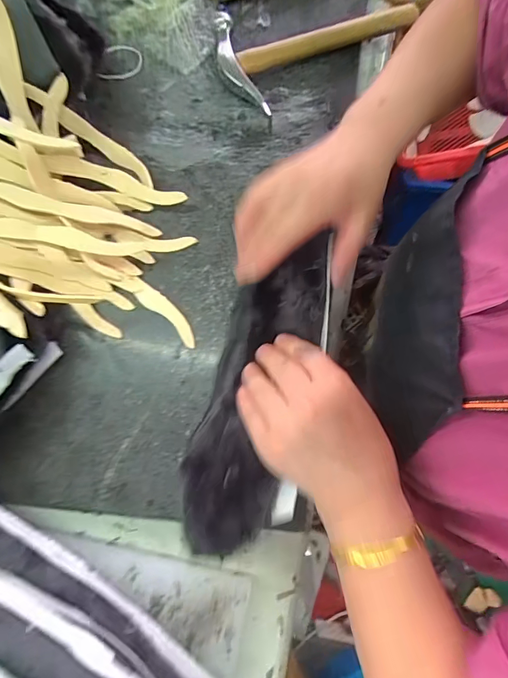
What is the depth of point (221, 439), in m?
0.296
